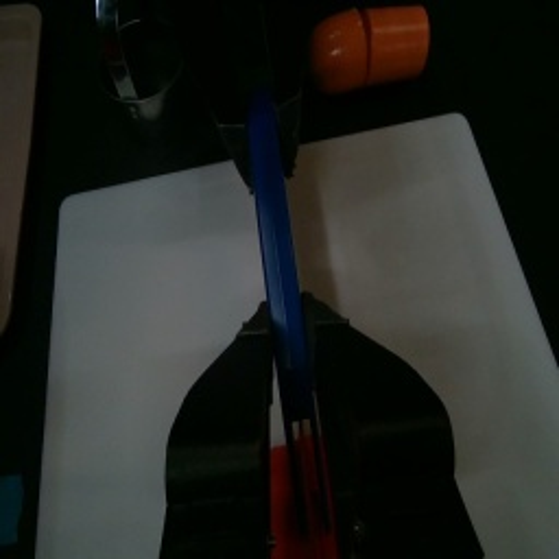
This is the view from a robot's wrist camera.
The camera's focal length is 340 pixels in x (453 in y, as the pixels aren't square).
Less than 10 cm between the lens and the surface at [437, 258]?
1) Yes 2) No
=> 2)
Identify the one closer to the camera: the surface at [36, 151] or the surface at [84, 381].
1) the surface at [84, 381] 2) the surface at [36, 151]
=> 1)
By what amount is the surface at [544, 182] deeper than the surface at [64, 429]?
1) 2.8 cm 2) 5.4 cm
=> 1)
